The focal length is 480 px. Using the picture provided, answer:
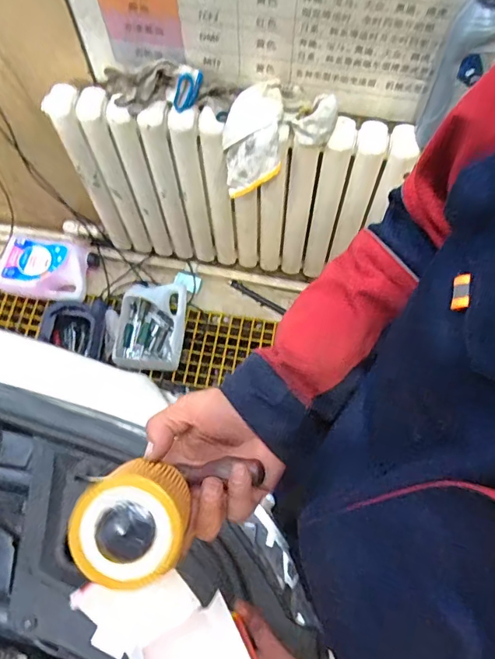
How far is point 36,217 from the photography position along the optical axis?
5.410 feet

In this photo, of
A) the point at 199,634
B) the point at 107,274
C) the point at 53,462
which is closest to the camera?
the point at 199,634

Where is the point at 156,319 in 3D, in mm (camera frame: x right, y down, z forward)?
(-305, -34, 1616)

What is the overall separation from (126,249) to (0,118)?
0.529 m

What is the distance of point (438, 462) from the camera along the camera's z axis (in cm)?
23.9

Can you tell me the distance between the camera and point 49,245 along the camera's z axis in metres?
1.674

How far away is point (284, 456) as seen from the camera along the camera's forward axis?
399 mm

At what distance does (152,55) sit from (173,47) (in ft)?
0.168

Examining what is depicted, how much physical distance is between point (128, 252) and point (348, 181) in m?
0.842

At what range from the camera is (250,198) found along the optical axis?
1.256 meters

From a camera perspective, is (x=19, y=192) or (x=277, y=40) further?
(x=19, y=192)

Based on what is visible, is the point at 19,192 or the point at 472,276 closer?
the point at 472,276

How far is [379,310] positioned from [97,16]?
0.948 meters

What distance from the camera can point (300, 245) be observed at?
4.673 feet

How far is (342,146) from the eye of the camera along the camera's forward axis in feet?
3.391

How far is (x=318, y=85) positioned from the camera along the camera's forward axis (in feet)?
3.351

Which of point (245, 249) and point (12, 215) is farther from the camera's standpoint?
point (12, 215)

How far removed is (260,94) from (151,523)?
0.929m

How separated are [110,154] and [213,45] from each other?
359 millimetres

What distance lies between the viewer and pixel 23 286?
5.336ft

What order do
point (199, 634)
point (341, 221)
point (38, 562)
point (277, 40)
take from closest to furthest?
1. point (199, 634)
2. point (38, 562)
3. point (277, 40)
4. point (341, 221)

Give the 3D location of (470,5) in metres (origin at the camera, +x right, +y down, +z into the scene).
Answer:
(0.355, -0.515, 0.776)

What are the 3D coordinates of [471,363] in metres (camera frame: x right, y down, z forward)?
(0.109, 0.017, 0.229)
